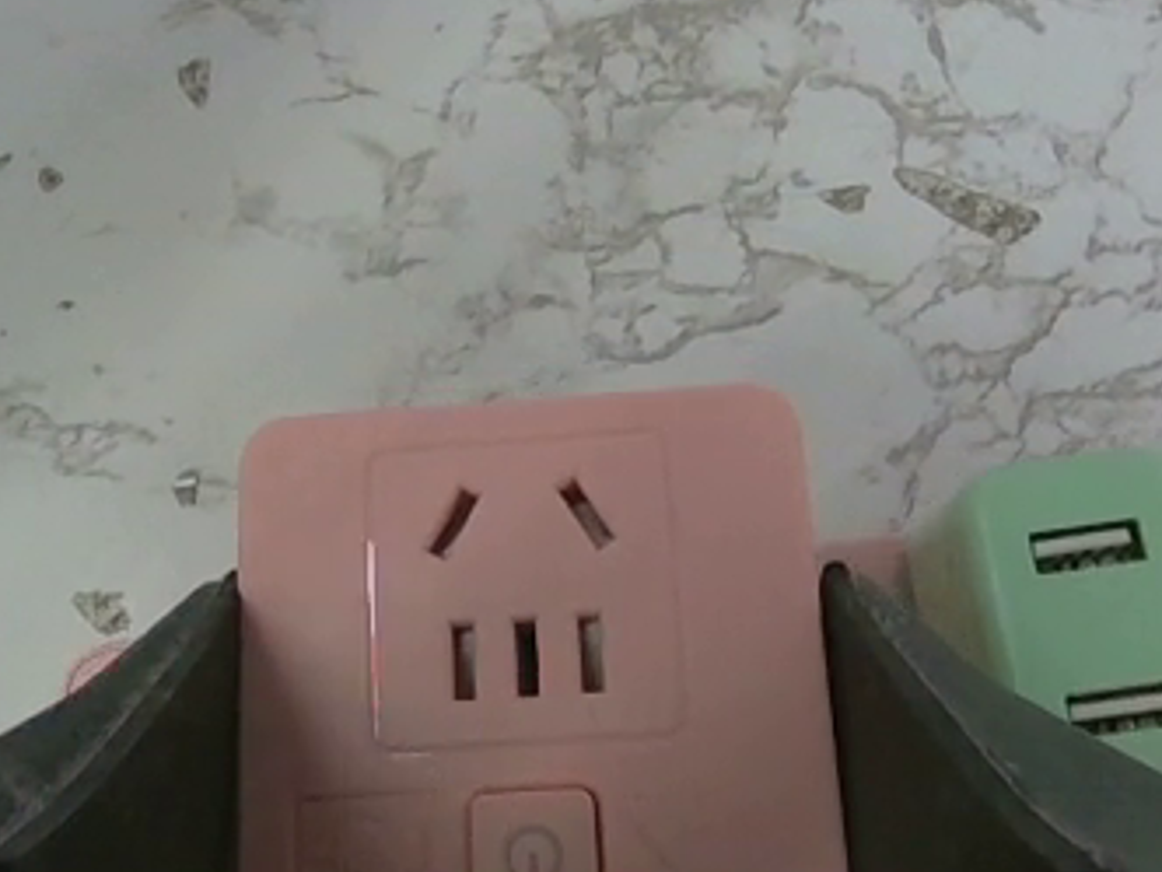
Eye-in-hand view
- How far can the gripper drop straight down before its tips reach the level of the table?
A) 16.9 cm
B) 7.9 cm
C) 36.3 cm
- B)
